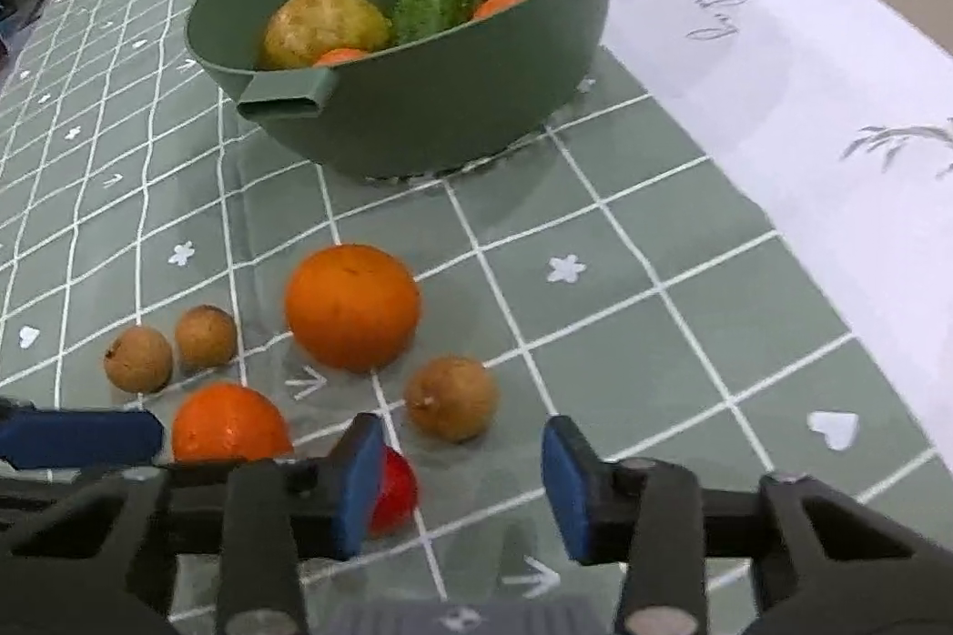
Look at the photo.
How much jaw opening does the small brown fruit @ [451, 397] require (millimeters)? -> 26
Which is the more distant of the yellowish round fruit @ [202, 331] and the small brown fruit @ [451, 397]? -> yellowish round fruit
Judging from the image, how far is the small brown fruit @ [451, 397] from the green bowl @ [430, 105] (millimeters)? -> 98
Depth to the green bowl @ [430, 105], please. In millimeters, please. -> 226
